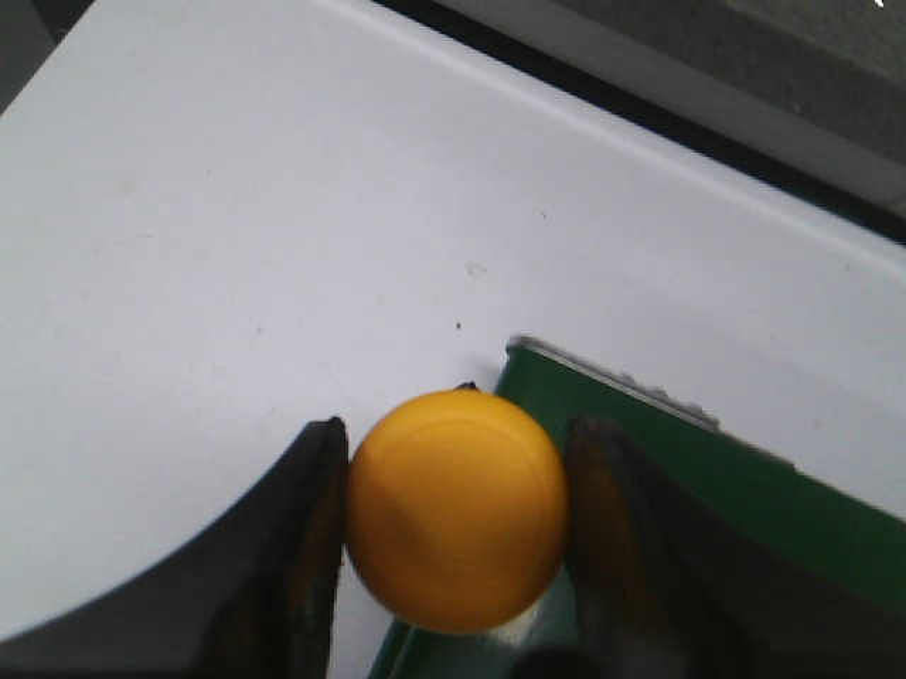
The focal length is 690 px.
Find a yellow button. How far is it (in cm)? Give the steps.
Position in the image: (457, 501)
Endpoints: (457, 391), (457, 633)
Size in pixels = 633 - 391 = 242 px
Physical size ≈ 3.9 cm
Distance from the camera = focal length · physical size / size in pixels = 690 · 3.9 / 242 = 11.1 cm
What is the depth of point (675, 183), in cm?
36.2
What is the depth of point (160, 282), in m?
0.309
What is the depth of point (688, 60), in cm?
31.3
